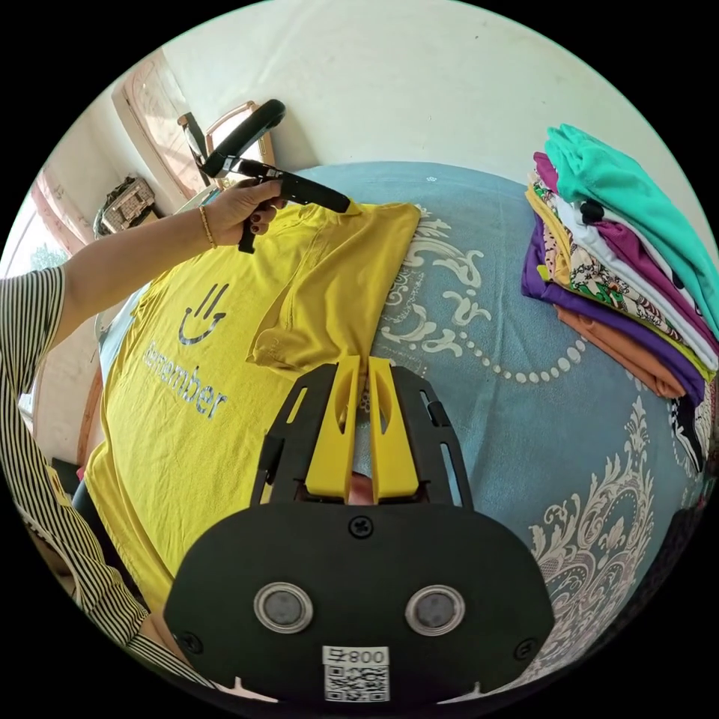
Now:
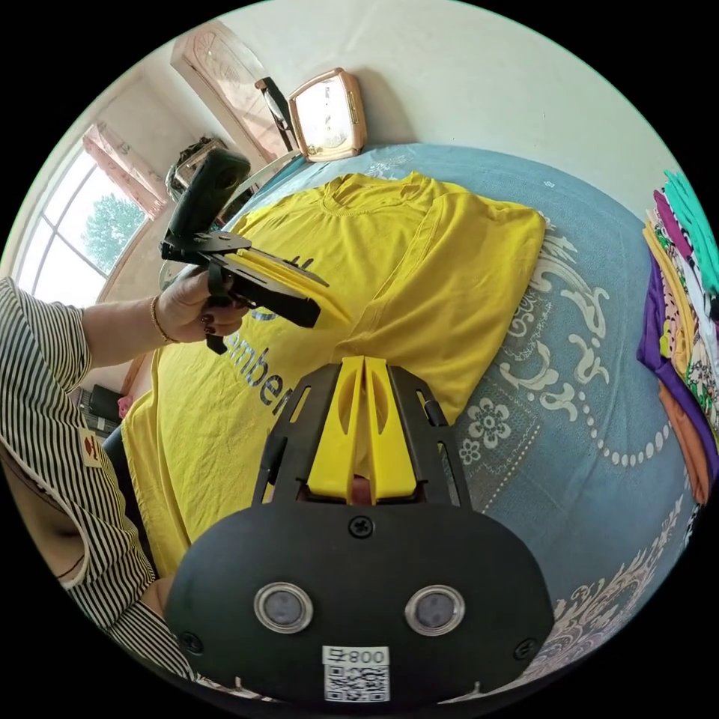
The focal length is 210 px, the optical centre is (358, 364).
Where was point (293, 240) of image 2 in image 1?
[211, 270]
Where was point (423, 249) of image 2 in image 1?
[315, 258]
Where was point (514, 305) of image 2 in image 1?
[389, 282]
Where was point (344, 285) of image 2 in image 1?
[254, 300]
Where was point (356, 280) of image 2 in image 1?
[263, 294]
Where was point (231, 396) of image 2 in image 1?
[173, 416]
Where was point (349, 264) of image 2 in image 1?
[257, 282]
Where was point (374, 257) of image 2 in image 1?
[277, 272]
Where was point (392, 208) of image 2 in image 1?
[291, 229]
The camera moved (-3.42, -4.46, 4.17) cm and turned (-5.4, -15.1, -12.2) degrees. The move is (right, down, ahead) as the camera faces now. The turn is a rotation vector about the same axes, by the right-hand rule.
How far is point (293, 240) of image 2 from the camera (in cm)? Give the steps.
Same point in image 1: (211, 270)
Lens distortion: too large to triangulate
Depth by eye: about 36.2 cm
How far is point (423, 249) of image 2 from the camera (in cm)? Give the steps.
Same point in image 1: (315, 258)
Lens distortion: too large to triangulate
Depth by eye: about 22.8 cm
